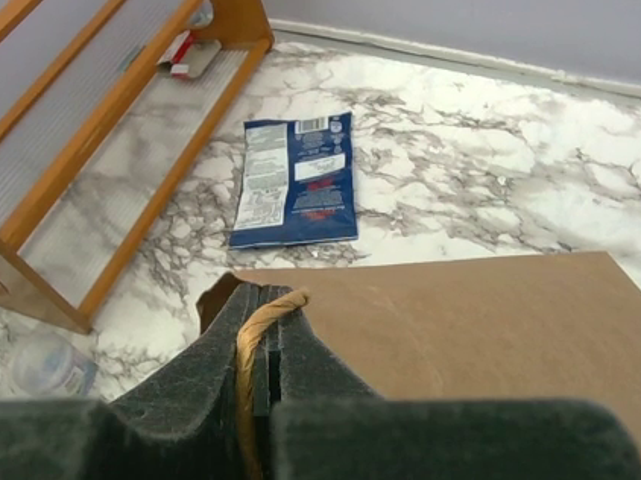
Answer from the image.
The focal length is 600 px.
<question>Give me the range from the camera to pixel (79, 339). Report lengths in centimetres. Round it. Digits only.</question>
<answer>63</answer>
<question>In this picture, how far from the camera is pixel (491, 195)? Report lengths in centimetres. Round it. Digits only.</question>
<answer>61</answer>
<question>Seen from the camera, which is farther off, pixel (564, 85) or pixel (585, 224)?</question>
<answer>pixel (564, 85)</answer>
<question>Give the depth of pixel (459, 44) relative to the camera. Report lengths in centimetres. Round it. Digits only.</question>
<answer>75</answer>
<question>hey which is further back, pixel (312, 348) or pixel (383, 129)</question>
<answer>pixel (383, 129)</answer>
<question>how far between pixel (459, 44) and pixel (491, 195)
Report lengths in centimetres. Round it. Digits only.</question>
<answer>25</answer>
